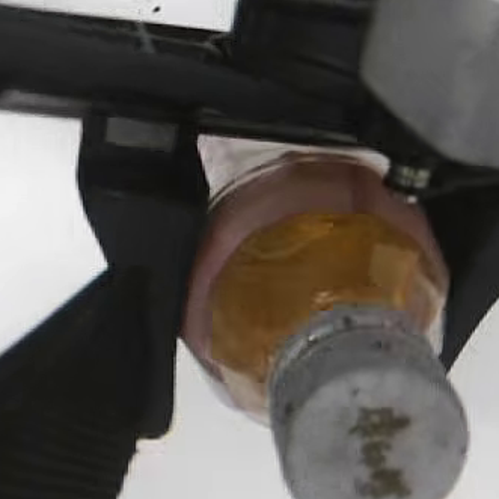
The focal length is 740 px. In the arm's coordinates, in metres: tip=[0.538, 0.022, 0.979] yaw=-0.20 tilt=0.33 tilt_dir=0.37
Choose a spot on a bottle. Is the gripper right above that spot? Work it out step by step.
Bottle: pixel (312, 266)
Where the gripper would land: (353, 318)
Offset right in the image: about -0.001 m
Offset up in the image: about 0.000 m
Image right, in the arm's axes = (cos(yaw), sin(yaw)) = (cos(-0.20), sin(-0.20)) = (0.980, -0.199)
Image up, in the arm's axes = (-sin(yaw), cos(yaw)) = (0.199, 0.980)
Move = offset right * image right + offset up * image up = -0.001 * (0.980, -0.199) + 0.000 * (0.199, 0.980) = (-0.001, 0.000) m
New position = tip + move = (0.538, 0.022) + (-0.001, 0.000) = (0.537, 0.022) m
Distance to move = sqrt((-0.001)^2 + 0.000^2) = 0.001 m
Lined up (within 0.02 m)? 0.001 < 0.02, so yes
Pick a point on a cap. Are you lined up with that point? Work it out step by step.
Cap: pixel (370, 431)
Where the gripper would land: (353, 318)
Offset right in the image: about -0.002 m
Offset up in the image: about -0.011 m
Image right, in the arm's axes = (cos(yaw), sin(yaw)) = (cos(-0.20), sin(-0.20)) = (0.980, -0.199)
Image up, in the arm's axes = (-sin(yaw), cos(yaw)) = (0.199, 0.980)
Move = offset right * image right + offset up * image up = -0.002 * (0.980, -0.199) + (-0.011) * (0.199, 0.980) = (-0.004, -0.010) m
New position = tip + move = (0.538, 0.022) + (-0.004, -0.010) = (0.534, 0.012) m
Distance to move = sqrt((-0.004)^2 + (-0.010)^2) = 0.011 m
Lined up (within 0.02 m)? 0.011 < 0.02, so yes
